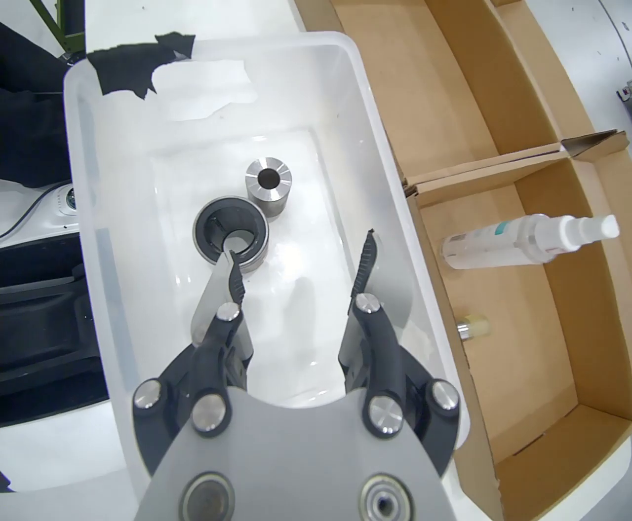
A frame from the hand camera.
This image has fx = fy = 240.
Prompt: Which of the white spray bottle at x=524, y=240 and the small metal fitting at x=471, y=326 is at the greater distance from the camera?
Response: The small metal fitting is farther.

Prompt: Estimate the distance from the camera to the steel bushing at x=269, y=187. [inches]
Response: Its depth is about 7.7 inches.

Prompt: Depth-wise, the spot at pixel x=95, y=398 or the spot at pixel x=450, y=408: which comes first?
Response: Going with the spot at pixel x=450, y=408.

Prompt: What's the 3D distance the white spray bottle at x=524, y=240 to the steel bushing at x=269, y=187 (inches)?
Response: Around 8.0 inches.

